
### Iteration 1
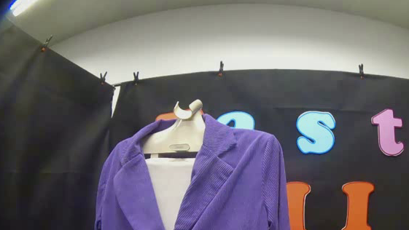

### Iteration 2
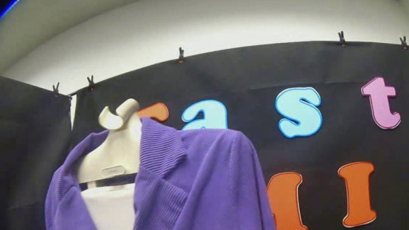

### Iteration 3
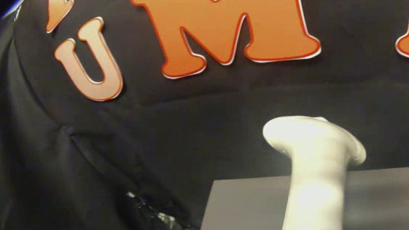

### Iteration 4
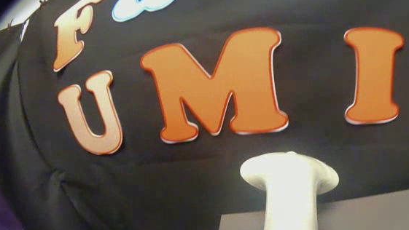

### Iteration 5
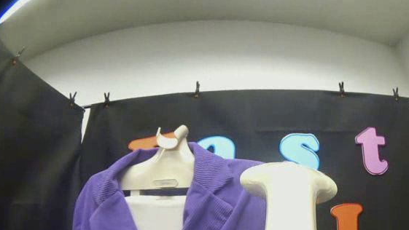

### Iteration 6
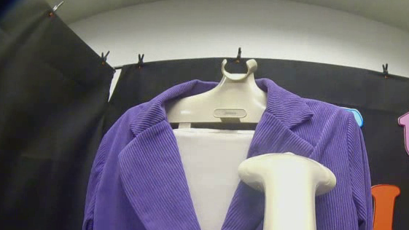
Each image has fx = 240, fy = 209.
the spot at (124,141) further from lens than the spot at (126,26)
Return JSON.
{"estimate": false}
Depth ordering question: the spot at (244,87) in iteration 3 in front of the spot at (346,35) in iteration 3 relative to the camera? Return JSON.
{"estimate": false}
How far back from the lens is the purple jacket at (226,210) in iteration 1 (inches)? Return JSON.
{"estimate_in": 16.3}
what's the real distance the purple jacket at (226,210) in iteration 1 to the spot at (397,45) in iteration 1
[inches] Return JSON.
{"estimate_in": 105.0}
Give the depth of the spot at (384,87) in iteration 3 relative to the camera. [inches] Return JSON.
{"estimate_in": 17.6}
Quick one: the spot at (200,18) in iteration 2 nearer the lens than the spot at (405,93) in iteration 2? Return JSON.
{"estimate": false}
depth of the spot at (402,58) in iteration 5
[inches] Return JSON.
{"estimate_in": 80.9}
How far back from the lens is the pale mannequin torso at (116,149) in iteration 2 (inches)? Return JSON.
{"estimate_in": 15.0}
